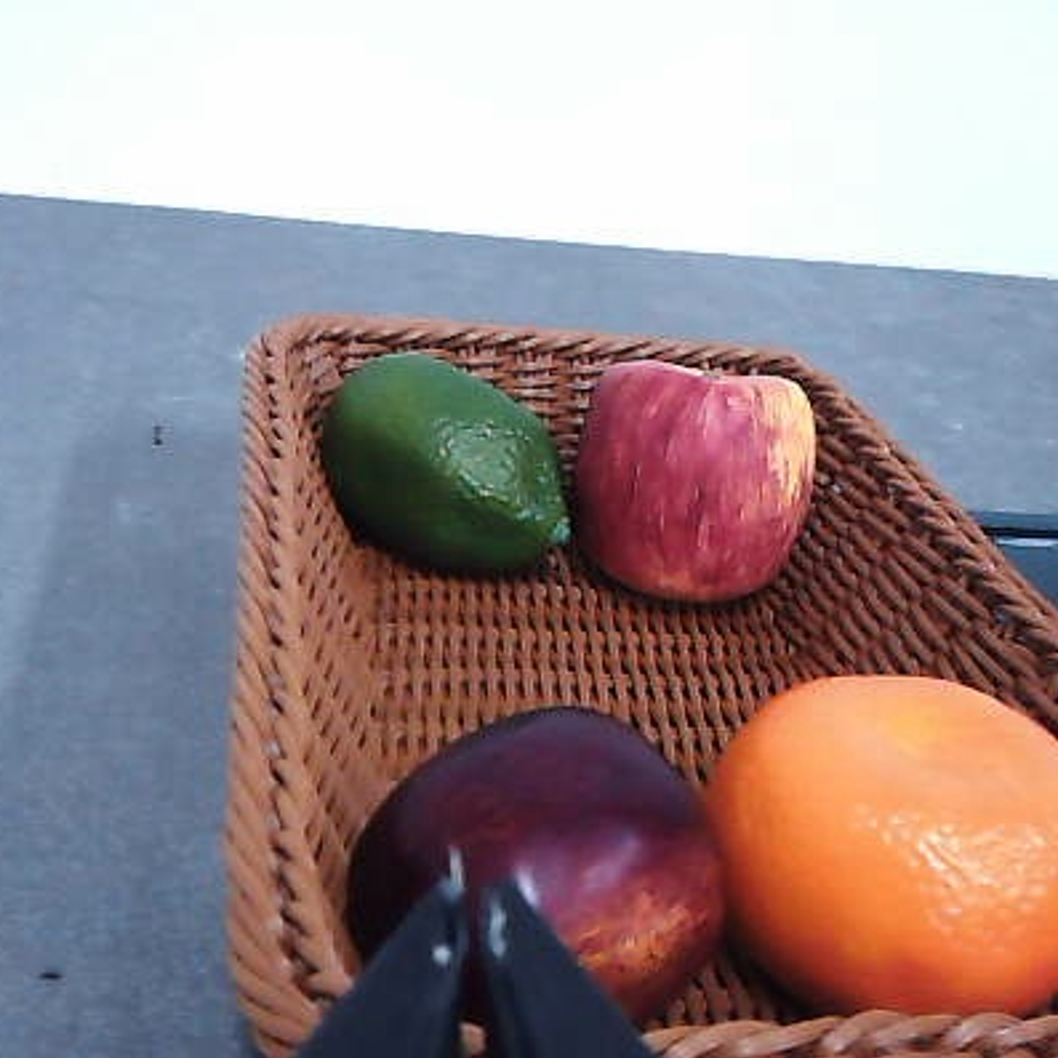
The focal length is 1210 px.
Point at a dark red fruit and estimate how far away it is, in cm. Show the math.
Pixel: (558, 832)
Edge pixels: (373, 814), (720, 887)
Span in the image = √((720 - 373)² + (887 - 814)²) = 355 px
True span ≈ 6.3 cm
Distance from the camera = focal length × true span / span in the image = 1210 × 6.3 / 355 = 21.5 cm
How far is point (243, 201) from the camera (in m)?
0.675
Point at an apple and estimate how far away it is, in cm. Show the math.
Pixel: (694, 481)
Edge pixels: (577, 469), (812, 500)
Span in the image = √((812 - 577)² + (500 - 469)²) = 237 px
True span ≈ 6.8 cm
Distance from the camera = focal length × true span / span in the image = 1210 × 6.8 / 237 = 34.7 cm
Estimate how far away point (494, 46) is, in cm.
64.6
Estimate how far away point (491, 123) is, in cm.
67.0
